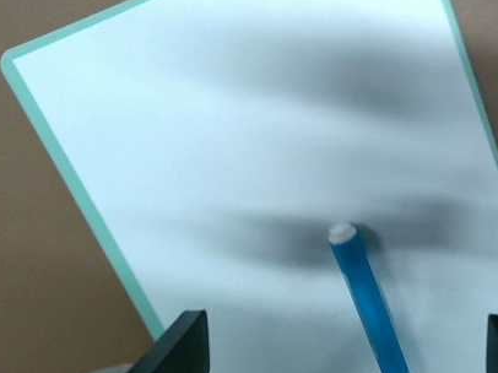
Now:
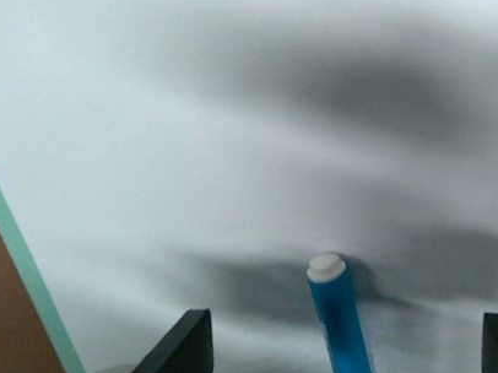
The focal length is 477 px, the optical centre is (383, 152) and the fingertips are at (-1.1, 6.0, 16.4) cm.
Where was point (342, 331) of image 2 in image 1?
[360, 282]
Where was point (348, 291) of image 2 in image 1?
[360, 249]
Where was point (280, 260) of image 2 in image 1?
[303, 224]
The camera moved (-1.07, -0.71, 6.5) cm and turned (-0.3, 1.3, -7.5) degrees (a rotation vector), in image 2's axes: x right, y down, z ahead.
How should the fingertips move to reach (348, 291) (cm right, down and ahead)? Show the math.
Same point in image 1: (360, 249)
Lens distortion: small
Corrected for the turn = (360, 249) rotated by (0.3, -1.3, 7.5) degrees = (337, 242)
Shift in y = 242 - 291 = -49 px
Pixels from centre = 242 - 152 = 90 px
Depth = (focal length · move down - pixels from centre · move ahead) / shift = (477 · (-0.71) - 90 · 6.5) / (-49) = (-338.67 - 585) / (-49) = -923.67 / (-49) = 18.9 cm
Right of the camera = (x - centre x) · depth / focal length = (348 - 383) · 18.9 / 477 = -1.4 cm
Down from the camera = (y - centre y) · depth / focal length = (291 - 152) · 18.9 / 477 = 5.5 cm
From the fingertips = (right, down, depth) - fingertips = (-1.4, 5.5, 18.9) - (-1.1, 6.0, 16.4) = (-0.3, -0.5, 2.5) cm
Between the fingers? no
